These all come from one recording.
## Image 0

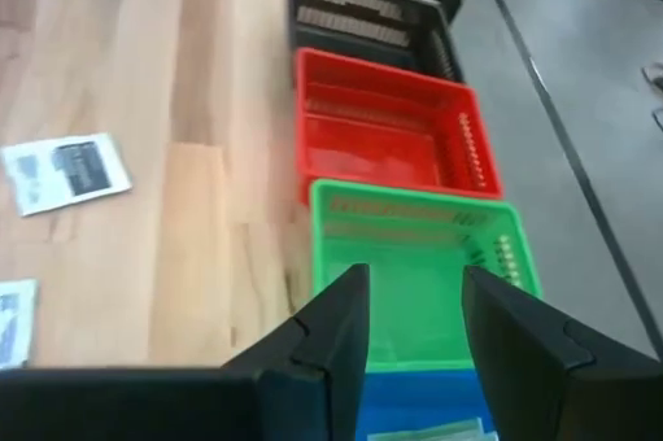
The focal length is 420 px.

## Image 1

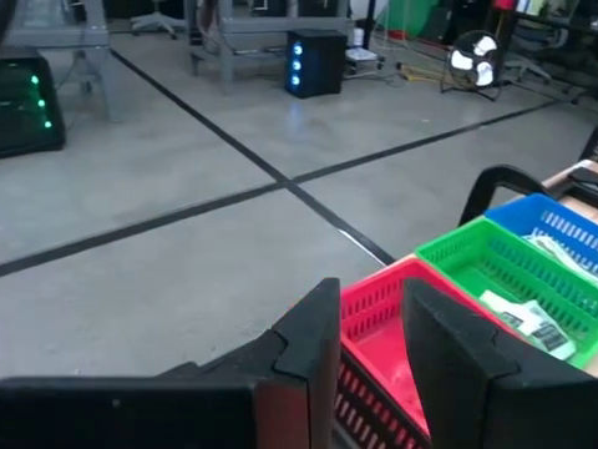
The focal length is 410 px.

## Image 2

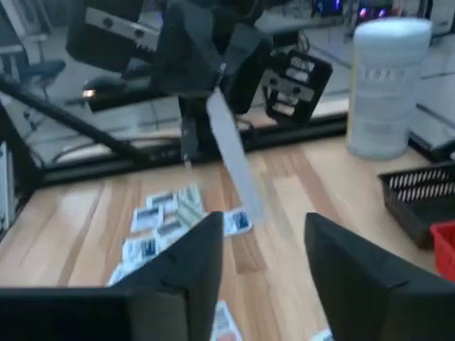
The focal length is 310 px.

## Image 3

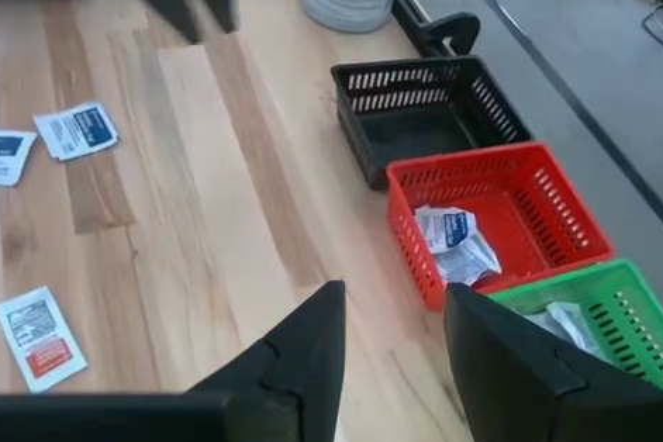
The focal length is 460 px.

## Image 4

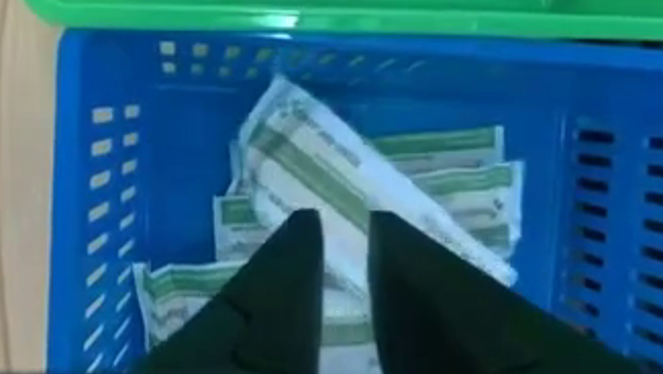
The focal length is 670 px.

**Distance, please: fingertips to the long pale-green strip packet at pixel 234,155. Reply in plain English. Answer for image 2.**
The separation between the fingertips and the long pale-green strip packet at pixel 234,155 measures 7.4 cm.

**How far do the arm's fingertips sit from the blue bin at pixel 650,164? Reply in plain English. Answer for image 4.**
The distance separating the blue bin at pixel 650,164 from the fingertips is 10.4 cm.

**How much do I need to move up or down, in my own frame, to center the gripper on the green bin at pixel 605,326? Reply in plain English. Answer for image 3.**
The gripper's vertical error to the green bin at pixel 605,326, expressed in its own frame, is 14.6 cm down.

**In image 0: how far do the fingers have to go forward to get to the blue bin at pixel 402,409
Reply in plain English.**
Looking down the gripper's axis, the fingertips are behind the blue bin at pixel 402,409 by 10.6 cm.

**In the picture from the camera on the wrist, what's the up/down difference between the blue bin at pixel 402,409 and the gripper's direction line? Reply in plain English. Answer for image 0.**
In tool coordinates, the vertical delta from the gripper's pointing axis to the blue bin at pixel 402,409 is 15.1 cm down.

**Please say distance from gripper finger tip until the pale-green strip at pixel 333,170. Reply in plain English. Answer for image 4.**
The straight-line distance between the gripper tips and the pale-green strip at pixel 333,170 is 7.3 cm.

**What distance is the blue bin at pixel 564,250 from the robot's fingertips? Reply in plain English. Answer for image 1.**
Straight-line range from the fingertips to the blue bin at pixel 564,250: 43.9 cm.

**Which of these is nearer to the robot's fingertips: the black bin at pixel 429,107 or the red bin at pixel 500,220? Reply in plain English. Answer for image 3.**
Given the black bin at pixel 429,107 and the red bin at pixel 500,220, the closer one to the gripper is the red bin.

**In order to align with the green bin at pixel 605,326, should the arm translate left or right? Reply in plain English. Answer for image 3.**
With the gripper as reference, the green bin at pixel 605,326 sits to the right.

